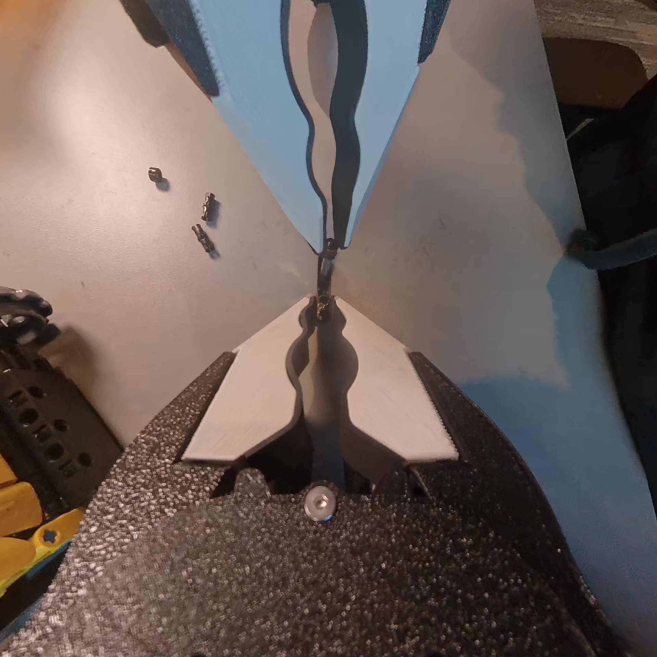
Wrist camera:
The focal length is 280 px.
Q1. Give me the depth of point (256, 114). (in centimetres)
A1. Approx. 7.6 centimeters.

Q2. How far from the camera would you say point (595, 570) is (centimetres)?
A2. Approx. 14.1 centimeters.

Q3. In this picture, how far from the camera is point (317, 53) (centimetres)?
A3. Approx. 10.8 centimeters.

